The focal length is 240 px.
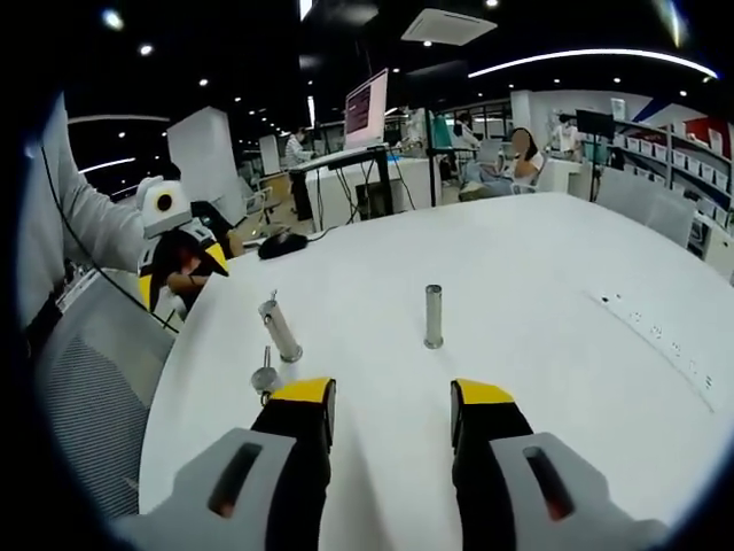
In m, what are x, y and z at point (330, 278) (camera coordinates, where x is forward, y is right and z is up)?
(0.359, -0.076, -0.002)

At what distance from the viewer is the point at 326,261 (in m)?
0.414

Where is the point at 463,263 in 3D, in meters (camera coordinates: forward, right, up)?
(0.348, 0.122, 0.020)

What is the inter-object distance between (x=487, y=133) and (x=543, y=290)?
19.051 ft

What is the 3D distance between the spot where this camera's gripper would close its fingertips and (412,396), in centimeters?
6.4

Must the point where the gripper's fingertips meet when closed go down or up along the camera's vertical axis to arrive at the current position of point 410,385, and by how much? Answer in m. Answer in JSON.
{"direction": "down", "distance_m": 0.028}

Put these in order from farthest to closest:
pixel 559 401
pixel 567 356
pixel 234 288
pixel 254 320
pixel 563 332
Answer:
pixel 234 288
pixel 254 320
pixel 563 332
pixel 567 356
pixel 559 401

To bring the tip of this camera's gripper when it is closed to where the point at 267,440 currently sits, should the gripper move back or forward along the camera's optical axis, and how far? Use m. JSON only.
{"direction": "back", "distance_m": 0.067}

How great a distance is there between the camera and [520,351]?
193 mm

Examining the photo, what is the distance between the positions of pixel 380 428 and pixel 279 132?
6.219 metres

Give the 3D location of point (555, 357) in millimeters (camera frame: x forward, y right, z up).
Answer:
(176, 163, -76)

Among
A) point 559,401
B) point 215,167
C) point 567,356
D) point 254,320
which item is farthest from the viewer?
point 215,167

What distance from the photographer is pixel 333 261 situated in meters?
0.410

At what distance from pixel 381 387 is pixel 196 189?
4.316 metres

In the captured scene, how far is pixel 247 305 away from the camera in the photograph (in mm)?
321

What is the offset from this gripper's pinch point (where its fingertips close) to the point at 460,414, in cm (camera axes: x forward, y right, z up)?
(-4.6, 2.6, 0.9)

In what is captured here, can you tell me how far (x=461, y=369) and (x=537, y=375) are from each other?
0.070 metres

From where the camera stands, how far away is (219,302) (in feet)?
1.112

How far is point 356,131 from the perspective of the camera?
72.2 cm

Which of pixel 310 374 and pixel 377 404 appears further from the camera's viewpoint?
pixel 310 374

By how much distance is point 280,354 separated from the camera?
219 millimetres

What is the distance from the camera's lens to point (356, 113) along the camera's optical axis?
69.9 centimetres

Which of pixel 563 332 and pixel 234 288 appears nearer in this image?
pixel 563 332

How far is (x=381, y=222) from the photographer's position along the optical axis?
22.01 inches

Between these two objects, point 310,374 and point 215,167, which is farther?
point 215,167

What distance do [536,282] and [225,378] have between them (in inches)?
15.53

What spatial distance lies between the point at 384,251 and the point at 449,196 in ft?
9.144
